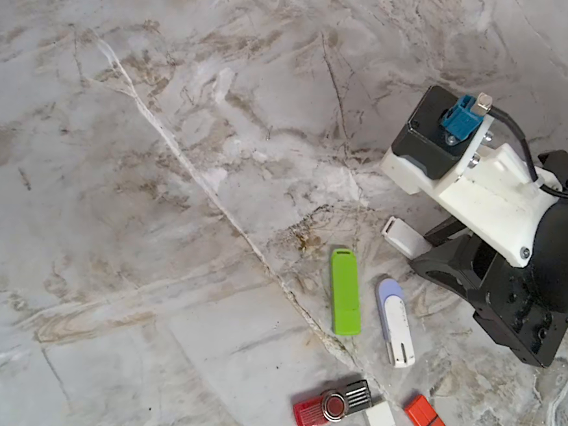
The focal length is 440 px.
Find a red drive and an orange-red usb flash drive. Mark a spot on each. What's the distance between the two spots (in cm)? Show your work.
Red drive: at (350, 399), depth ~ 29.5 cm
Orange-red usb flash drive: at (419, 410), depth ~ 30.4 cm
Difference in the image plane ~ 5.1 cm
Depth difference = 30.4 - 29.5 = 0.9 cm
Distance = sqrt(difference in the image plane**2 + depth difference**2) = sqrt(5.1**2 + 0.9**2) = 5.2 cm
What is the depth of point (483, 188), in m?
0.23
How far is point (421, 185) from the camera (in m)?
0.24
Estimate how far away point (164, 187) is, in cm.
31.6
